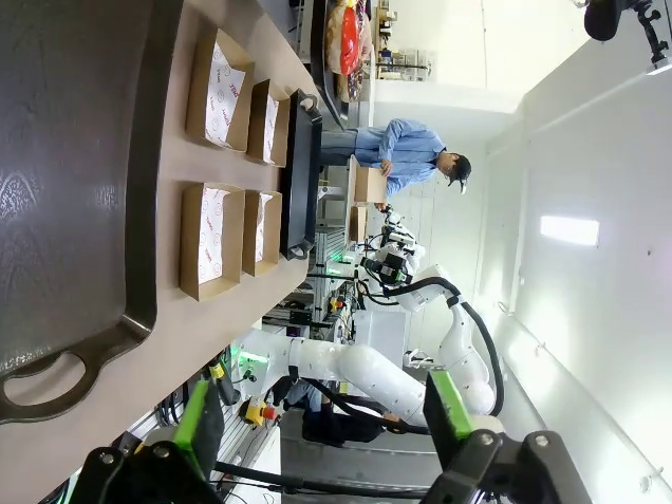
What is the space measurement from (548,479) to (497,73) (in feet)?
16.580

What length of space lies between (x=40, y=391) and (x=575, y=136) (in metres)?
3.611

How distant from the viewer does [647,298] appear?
179.2 cm

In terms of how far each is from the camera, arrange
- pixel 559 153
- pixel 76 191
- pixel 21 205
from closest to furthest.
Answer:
pixel 21 205 < pixel 76 191 < pixel 559 153

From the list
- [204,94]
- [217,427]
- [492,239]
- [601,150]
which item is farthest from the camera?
[492,239]

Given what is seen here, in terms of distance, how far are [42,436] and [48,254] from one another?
5.83 inches

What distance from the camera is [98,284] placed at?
0.292m

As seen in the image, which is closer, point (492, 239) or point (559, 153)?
point (559, 153)

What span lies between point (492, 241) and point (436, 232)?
757 mm

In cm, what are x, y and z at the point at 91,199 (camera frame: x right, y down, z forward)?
(-20.5, -4.5, 27.4)

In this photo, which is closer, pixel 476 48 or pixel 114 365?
pixel 114 365

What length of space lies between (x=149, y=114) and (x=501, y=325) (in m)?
4.429

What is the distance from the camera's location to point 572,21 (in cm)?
367.1

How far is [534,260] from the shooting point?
348.4 centimetres

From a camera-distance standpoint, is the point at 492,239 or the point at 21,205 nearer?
the point at 21,205

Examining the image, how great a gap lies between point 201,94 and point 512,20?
5.152 metres

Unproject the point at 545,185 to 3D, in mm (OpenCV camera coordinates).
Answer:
(2051, -657, 3320)

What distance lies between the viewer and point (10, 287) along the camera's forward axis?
0.193m

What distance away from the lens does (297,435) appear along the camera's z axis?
400.4 centimetres

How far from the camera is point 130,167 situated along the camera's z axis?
12.58 inches

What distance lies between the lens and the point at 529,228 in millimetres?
3626

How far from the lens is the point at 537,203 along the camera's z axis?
11.530 feet

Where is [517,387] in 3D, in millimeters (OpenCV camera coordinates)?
(1858, 1378, 3446)
